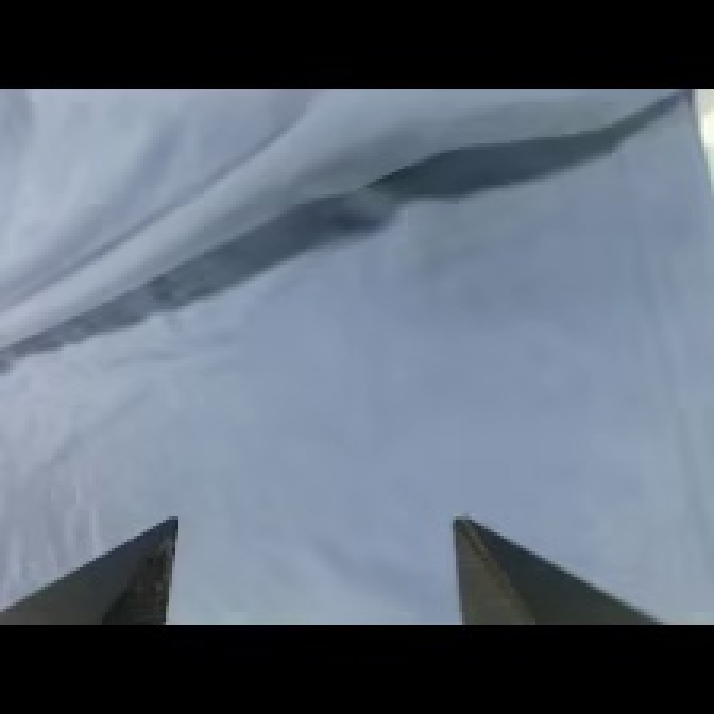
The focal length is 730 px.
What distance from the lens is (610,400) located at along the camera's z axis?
23.5cm

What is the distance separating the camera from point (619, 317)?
22.7cm

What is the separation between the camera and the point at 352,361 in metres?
0.292

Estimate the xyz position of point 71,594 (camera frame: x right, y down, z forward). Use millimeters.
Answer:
(-46, 39, 142)

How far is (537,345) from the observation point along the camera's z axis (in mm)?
246

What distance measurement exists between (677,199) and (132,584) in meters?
0.182

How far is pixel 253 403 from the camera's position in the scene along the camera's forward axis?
0.327 metres

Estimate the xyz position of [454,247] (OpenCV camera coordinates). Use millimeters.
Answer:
(50, -52, 256)

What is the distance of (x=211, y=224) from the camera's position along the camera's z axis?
0.318 m

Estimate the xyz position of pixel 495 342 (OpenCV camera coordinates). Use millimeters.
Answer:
(65, -19, 254)

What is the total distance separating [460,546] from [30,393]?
12.50 inches

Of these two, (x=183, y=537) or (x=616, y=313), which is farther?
(x=183, y=537)

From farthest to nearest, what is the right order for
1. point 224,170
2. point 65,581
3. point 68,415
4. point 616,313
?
1. point 68,415
2. point 224,170
3. point 616,313
4. point 65,581

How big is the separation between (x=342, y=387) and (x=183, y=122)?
0.133 m

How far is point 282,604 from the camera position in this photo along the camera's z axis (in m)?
0.342

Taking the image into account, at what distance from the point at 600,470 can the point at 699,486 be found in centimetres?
2.9

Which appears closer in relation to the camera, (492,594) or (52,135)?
(492,594)

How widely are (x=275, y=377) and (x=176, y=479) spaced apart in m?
0.089

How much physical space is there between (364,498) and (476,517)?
5.0 cm

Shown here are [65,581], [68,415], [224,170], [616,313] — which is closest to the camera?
[65,581]

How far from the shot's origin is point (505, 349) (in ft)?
0.828

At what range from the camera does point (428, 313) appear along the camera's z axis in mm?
267
